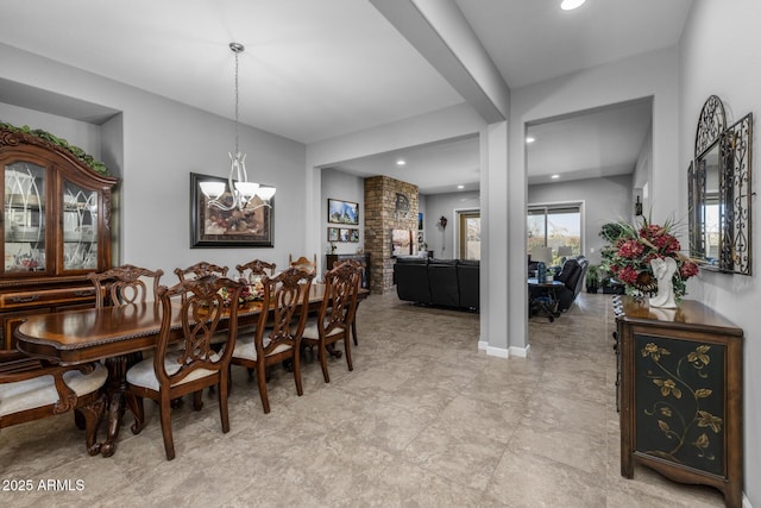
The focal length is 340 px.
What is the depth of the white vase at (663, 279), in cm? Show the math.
Opposite edges: (663, 257), (662, 308)
Actual size ≈ 28.0 cm
Apparent size = √((663 − 662)² + (308 − 257)²) = 51 px
Depth = focal length × actual size / apparent size = 340 × 28.0 / 51 = 186.7 cm
